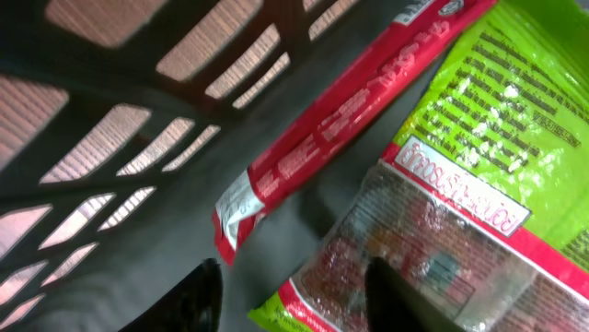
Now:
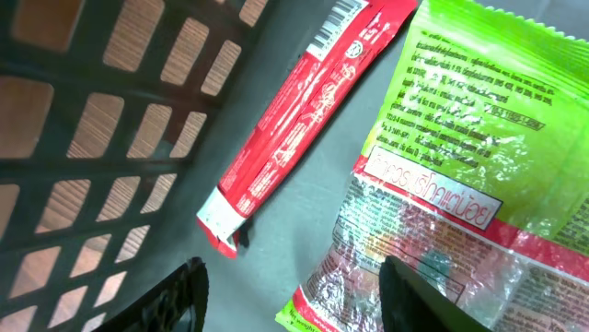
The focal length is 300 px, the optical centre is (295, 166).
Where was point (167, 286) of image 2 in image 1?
on the gripper
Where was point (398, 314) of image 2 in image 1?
on the gripper
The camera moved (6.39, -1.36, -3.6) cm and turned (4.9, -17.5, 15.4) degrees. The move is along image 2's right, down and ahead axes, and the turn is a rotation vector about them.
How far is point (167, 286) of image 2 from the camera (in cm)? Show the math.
In image 1: it moves with the camera, so can't triangulate
Estimated depth: about 7.3 cm
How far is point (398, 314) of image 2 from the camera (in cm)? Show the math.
In image 1: it moves with the camera, so can't triangulate
Estimated depth: about 8.0 cm
